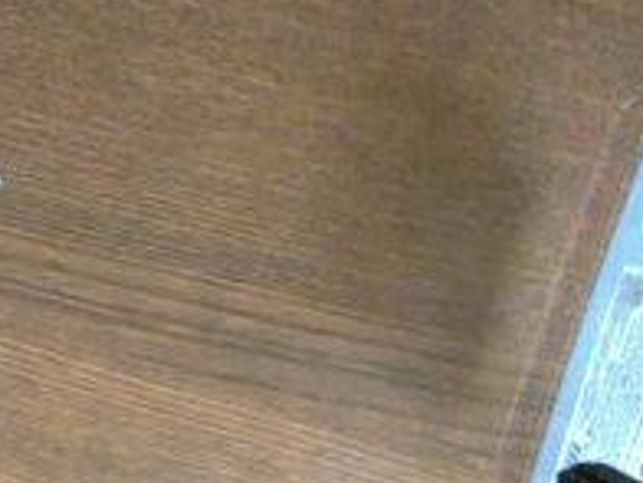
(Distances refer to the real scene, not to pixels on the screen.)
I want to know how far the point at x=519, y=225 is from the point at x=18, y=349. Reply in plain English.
Estimated: 0.17 m.

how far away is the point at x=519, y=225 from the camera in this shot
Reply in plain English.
0.36 m.

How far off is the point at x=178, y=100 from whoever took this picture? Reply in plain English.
About 0.34 m.

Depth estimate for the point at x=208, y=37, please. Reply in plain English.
It's about 0.34 m away.

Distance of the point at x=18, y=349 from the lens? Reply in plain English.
The depth is 0.34 m.

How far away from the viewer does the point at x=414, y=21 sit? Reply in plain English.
Approximately 0.35 m.

